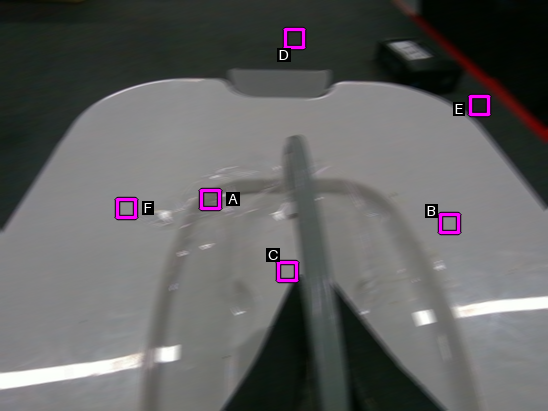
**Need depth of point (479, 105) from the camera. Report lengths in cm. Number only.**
58.5

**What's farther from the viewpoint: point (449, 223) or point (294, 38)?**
point (294, 38)

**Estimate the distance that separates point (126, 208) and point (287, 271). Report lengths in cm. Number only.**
7.1

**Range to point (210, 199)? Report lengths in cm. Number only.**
15.3

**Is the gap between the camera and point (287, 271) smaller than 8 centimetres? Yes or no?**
No

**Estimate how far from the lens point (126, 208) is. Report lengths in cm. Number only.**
14.2

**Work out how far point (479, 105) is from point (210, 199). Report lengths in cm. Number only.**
59.3

